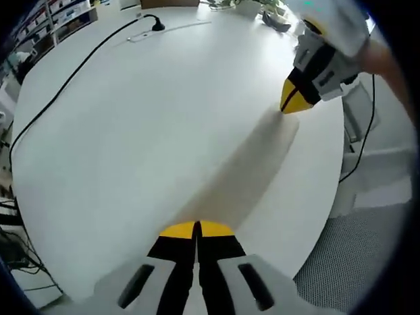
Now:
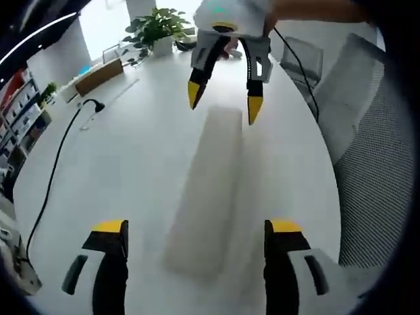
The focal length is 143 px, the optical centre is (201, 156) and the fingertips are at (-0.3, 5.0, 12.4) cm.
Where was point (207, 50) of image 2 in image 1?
[310, 53]
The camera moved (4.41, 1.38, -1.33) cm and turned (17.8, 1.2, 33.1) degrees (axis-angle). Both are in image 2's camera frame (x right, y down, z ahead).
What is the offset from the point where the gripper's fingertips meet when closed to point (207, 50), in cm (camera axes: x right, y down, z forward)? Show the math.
In image 1: (310, 53)
Lens distortion: too large to triangulate
Depth by eye ~ 15.6 cm
Right of the camera ~ 0.8 cm
Down from the camera ~ -14.6 cm
From the fingertips = (right, down, depth) - fingertips = (0.8, -14.6, 15.6) - (-0.3, 5.0, 12.4) = (1.1, -19.6, 3.2) cm
Would the fingertips close on that exact spot? no
